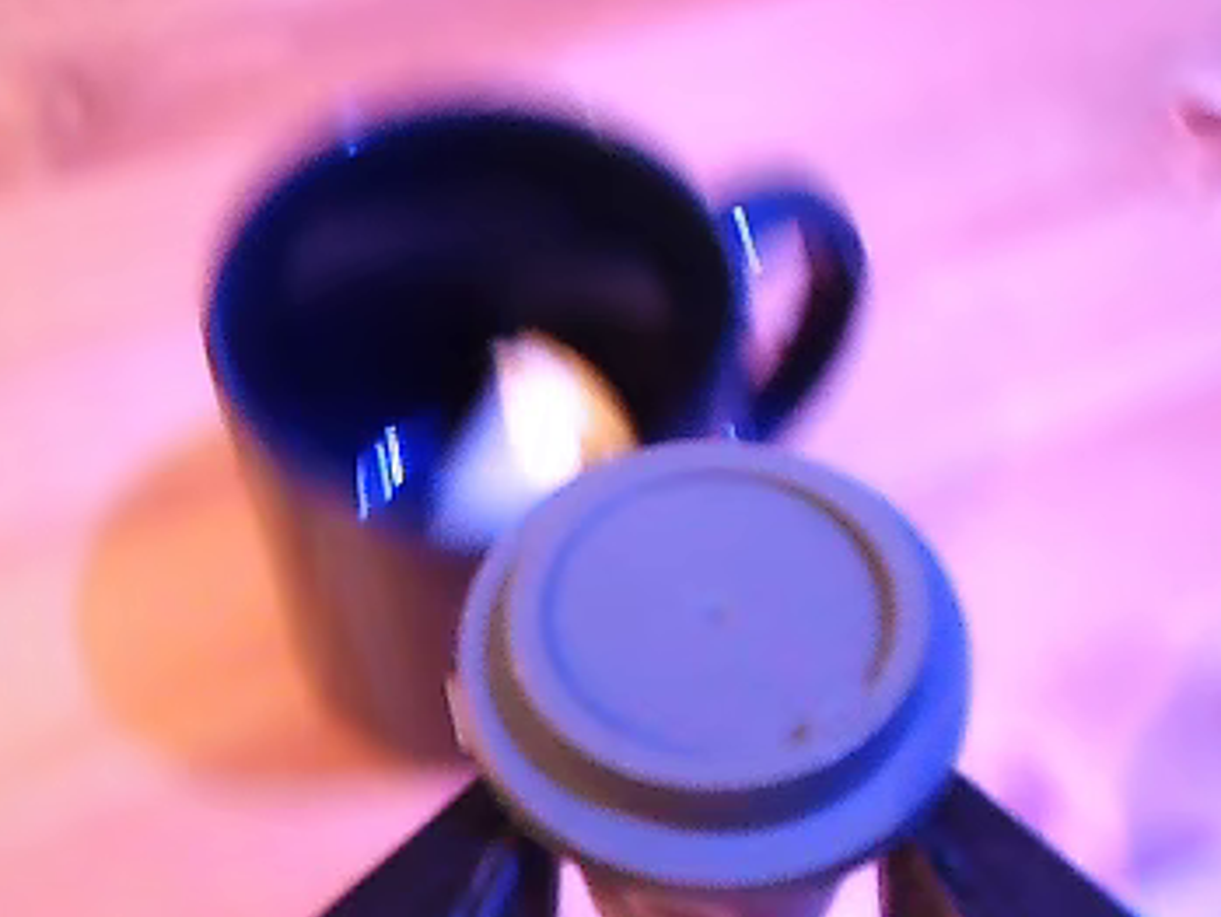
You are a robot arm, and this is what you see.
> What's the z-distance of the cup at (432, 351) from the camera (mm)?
Around 304 millimeters
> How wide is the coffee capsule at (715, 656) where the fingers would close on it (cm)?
Around 3.6 centimeters
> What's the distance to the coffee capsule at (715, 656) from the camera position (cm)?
Around 10.6 centimeters
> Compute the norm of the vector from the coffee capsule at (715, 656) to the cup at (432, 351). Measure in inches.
Around 8.1 inches
